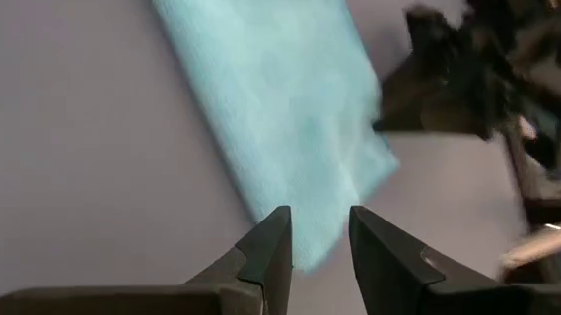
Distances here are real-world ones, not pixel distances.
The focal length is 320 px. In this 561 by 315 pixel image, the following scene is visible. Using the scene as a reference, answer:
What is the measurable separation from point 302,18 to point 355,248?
165 mm

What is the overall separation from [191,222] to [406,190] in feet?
0.67

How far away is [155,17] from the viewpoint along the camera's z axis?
0.16 m

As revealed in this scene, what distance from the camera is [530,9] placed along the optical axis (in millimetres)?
195

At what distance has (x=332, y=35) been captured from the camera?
224 mm

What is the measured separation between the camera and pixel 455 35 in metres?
0.23

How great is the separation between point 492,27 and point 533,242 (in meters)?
0.39

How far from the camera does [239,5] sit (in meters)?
0.18

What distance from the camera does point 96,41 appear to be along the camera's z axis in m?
0.14

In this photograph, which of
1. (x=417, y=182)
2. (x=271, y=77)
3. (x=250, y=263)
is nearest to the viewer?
(x=250, y=263)

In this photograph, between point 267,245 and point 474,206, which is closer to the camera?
point 267,245

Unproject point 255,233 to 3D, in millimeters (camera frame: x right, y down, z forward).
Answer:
(-6, 20, 82)

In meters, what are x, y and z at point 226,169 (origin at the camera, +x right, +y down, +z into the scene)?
(-0.030, 0.007, 0.178)

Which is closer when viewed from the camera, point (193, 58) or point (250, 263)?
point (250, 263)

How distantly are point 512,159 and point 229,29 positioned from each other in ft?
1.59

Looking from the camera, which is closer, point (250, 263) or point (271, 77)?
point (250, 263)

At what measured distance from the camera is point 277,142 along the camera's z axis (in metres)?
0.19

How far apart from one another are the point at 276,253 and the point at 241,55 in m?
0.14

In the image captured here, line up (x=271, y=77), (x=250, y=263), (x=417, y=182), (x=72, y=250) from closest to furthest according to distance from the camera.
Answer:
(x=250, y=263), (x=72, y=250), (x=271, y=77), (x=417, y=182)

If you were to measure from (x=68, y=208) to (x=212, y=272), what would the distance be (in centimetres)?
9.9

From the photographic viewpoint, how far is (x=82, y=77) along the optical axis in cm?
13.7

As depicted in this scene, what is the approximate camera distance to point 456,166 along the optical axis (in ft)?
1.15

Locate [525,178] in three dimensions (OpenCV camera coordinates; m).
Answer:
(0.380, 0.033, 0.478)
